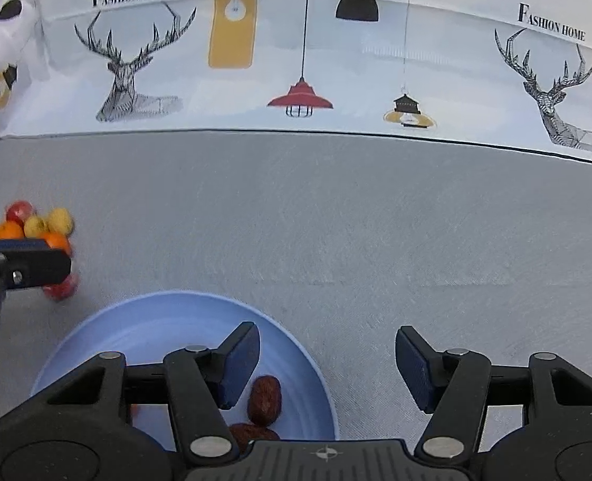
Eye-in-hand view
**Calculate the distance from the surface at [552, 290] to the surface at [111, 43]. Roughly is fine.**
roughly 0.63 meters

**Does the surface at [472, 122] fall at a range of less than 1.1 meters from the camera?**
yes

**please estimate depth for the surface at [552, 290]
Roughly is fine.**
roughly 0.29 meters

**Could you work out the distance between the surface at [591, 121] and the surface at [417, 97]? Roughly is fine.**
roughly 0.30 meters

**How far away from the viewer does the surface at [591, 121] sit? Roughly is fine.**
roughly 0.47 meters

